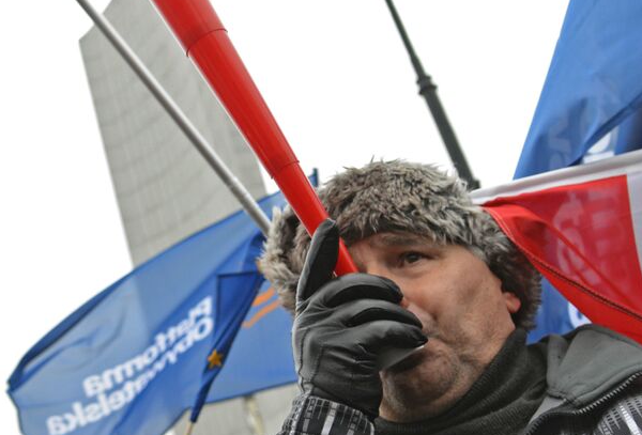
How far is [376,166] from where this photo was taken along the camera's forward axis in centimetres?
214

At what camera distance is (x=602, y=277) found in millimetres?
2483

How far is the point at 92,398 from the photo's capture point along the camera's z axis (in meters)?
5.16

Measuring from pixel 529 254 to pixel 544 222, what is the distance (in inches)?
10.3

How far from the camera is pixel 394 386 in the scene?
74.1 inches

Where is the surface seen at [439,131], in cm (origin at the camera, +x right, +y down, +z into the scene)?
(60, -45, 524)

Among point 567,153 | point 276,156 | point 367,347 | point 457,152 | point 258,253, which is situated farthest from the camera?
point 457,152

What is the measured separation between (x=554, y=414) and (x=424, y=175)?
60 centimetres

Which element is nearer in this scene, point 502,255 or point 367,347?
point 367,347

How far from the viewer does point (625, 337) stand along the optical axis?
6.46 ft

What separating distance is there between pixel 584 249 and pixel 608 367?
0.80m

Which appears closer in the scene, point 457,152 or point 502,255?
point 502,255

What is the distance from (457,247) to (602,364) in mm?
400

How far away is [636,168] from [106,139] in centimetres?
1899

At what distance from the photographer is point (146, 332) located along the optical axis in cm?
505

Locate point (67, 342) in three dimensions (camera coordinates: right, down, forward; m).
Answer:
(-1.39, 0.69, 5.24)

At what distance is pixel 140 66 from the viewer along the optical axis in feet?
9.36

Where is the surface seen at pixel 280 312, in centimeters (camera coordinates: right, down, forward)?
(-22, 50, 514)

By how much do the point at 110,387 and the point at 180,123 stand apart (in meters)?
2.86

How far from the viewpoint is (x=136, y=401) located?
16.5 ft

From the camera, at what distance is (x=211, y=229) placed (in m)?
5.04

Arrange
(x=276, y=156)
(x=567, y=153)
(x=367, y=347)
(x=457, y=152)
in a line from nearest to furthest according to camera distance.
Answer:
(x=367, y=347) < (x=276, y=156) < (x=567, y=153) < (x=457, y=152)
